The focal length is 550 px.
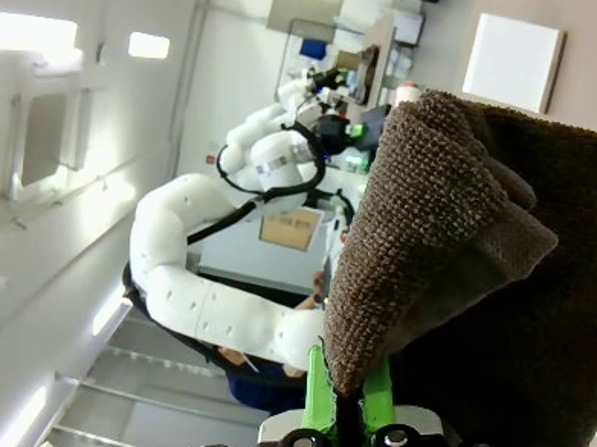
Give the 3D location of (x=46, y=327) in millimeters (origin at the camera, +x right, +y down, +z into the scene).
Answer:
(-1711, 705, 3480)

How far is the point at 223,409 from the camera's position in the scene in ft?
14.646

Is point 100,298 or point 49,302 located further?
point 100,298

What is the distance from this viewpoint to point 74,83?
3277 mm

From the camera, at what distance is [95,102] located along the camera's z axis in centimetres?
370.7

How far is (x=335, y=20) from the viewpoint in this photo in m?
6.083

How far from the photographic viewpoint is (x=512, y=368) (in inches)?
5.85

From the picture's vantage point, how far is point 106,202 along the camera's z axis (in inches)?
170.54

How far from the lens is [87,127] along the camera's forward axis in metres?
3.609

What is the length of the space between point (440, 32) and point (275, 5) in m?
2.419

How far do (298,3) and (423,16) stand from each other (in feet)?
5.252

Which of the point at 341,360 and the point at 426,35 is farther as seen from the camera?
the point at 426,35

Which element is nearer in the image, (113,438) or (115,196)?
(113,438)

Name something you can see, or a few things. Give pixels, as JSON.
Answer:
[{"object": "cloth", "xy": [496, 246]}]

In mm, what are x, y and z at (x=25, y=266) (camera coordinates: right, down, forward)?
(-1640, 260, 3067)

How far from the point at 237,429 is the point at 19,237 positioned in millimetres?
2314

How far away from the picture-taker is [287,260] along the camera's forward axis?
602.1cm

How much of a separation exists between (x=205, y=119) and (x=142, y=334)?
8.239 ft
